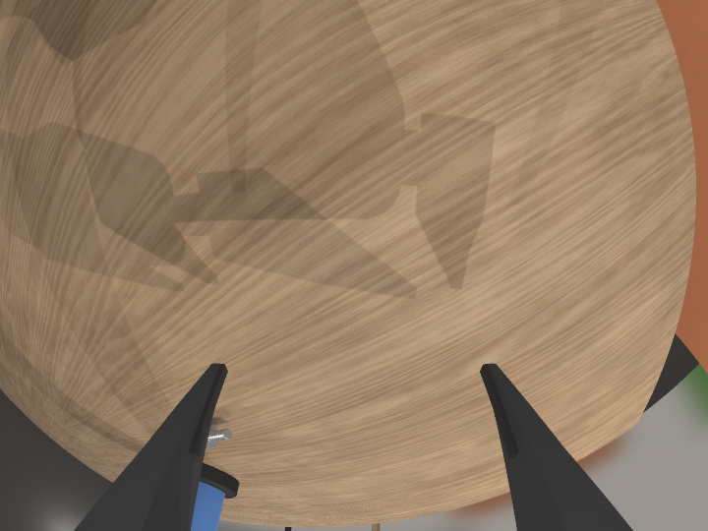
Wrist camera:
Input: Say which is nearer to the lens: the bolt seen at <217, 436> or the spot at <466, 477>.
1) the spot at <466, 477>
2) the bolt seen at <217, 436>
Output: 2) the bolt seen at <217, 436>
Input: From the camera's point of view, which is nearer: the spot at <419, 462> or the spot at <450, 45>?
1) the spot at <450, 45>
2) the spot at <419, 462>
Output: 1) the spot at <450, 45>
Input: How far do you reckon the bolt seen at <217, 436> is from the spot at <375, 476>?
1) 7 centimetres
2) 30 centimetres
3) 4 centimetres
4) 15 centimetres
Output: 4) 15 centimetres
